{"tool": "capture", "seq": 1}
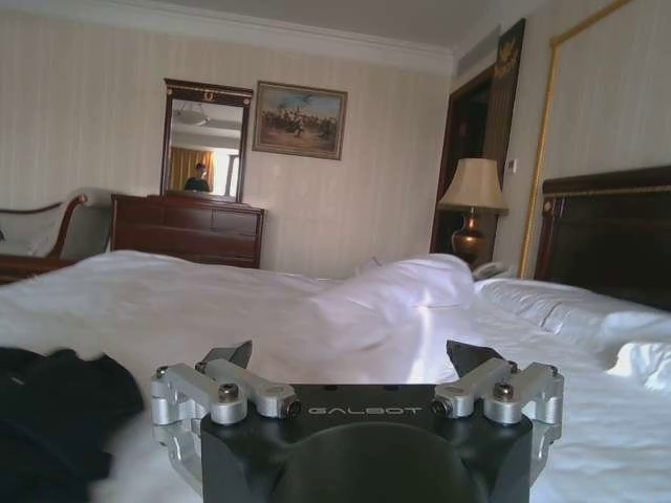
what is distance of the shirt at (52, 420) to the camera 41 centimeters
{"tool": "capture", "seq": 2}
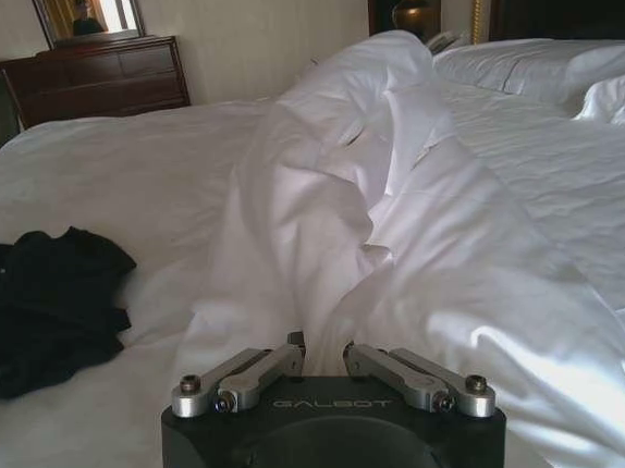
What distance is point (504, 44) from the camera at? 170 centimeters
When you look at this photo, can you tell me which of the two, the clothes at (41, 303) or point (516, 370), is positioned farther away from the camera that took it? the clothes at (41, 303)
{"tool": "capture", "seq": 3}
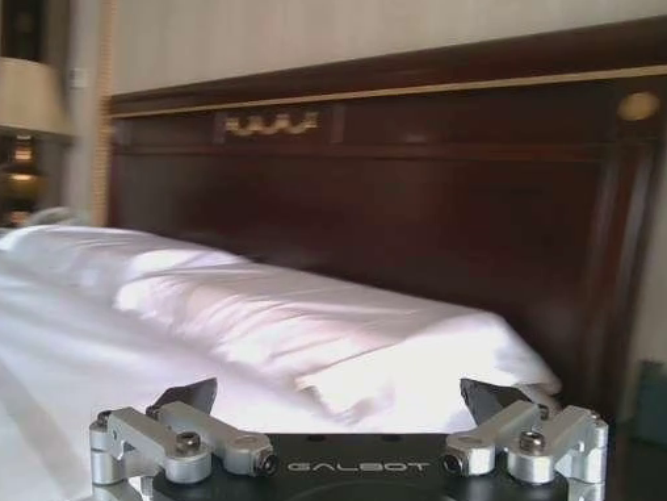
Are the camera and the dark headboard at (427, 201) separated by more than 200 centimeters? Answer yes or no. no
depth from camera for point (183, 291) 95 centimeters
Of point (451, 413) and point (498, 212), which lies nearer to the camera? point (451, 413)
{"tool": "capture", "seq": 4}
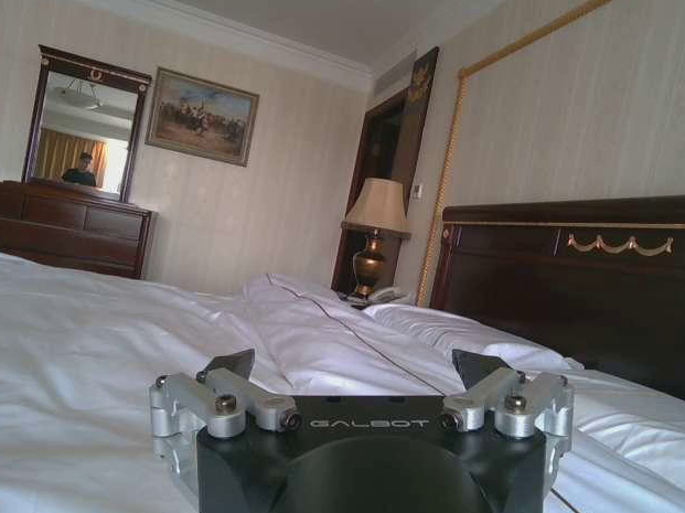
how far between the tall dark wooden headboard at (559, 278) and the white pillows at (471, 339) 42 centimeters
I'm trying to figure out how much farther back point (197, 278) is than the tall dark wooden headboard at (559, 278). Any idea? 203 centimeters
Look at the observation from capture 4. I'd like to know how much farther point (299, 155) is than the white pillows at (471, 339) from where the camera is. 235 centimeters
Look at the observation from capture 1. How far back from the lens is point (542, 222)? 211 centimeters
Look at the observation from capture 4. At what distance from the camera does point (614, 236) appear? 135 centimeters
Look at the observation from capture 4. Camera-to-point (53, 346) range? 73 centimeters
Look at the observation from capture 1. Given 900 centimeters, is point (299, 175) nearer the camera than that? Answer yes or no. yes
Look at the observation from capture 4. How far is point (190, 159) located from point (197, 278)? 97 centimeters
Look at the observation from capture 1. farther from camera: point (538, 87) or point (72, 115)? point (72, 115)
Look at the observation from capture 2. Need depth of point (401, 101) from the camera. 55 centimeters
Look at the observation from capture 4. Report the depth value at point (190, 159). 346 centimeters
